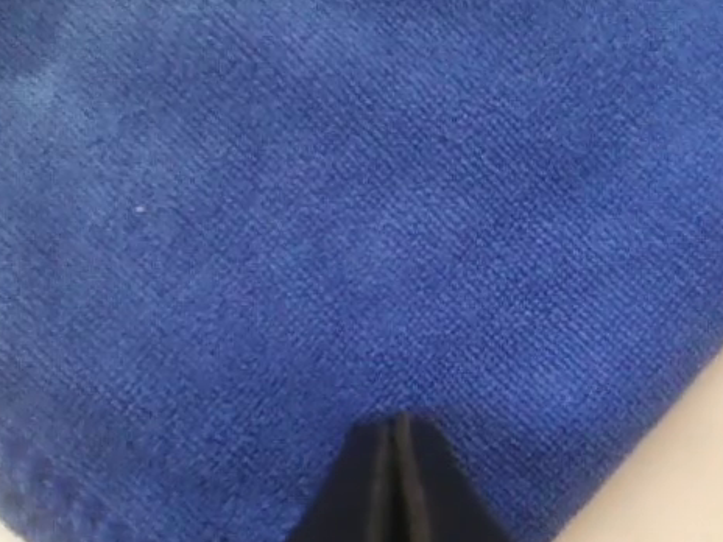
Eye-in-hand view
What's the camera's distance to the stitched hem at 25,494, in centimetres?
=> 11.6
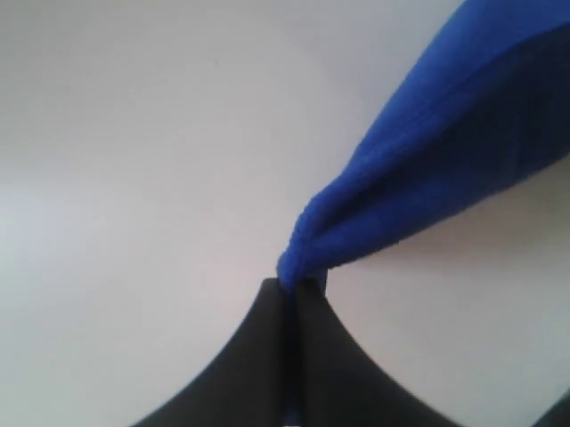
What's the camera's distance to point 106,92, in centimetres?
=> 44.4
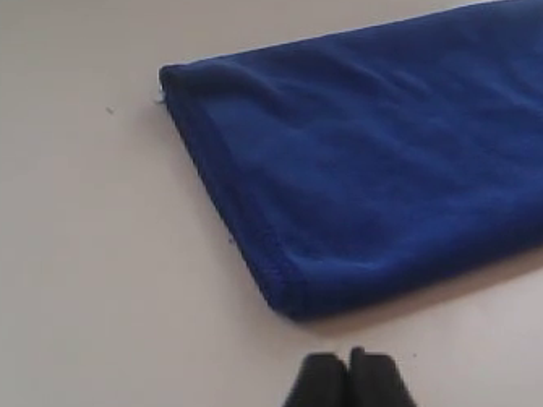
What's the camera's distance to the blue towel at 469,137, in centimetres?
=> 36.7
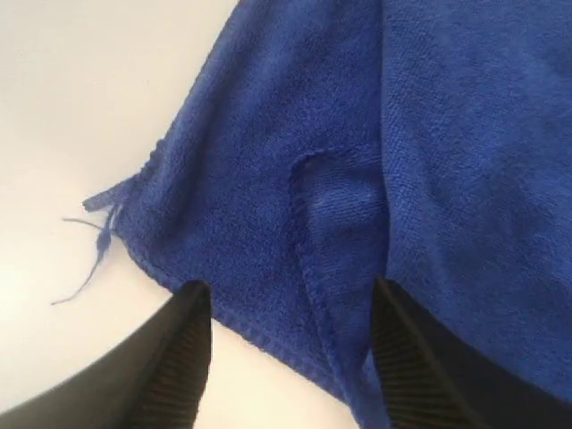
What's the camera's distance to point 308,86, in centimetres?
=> 16.5
